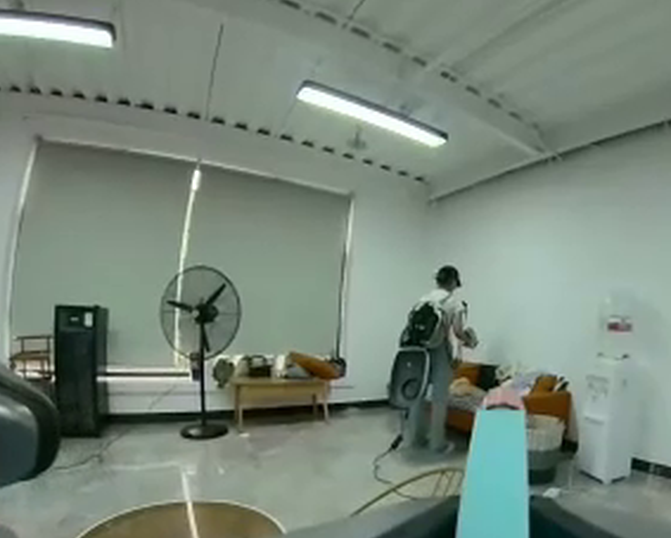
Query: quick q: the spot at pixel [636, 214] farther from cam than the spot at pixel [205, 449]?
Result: No.
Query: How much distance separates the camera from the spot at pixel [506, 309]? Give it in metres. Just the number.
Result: 3.18
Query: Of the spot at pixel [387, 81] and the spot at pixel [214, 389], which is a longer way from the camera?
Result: spot at pixel [214, 389]
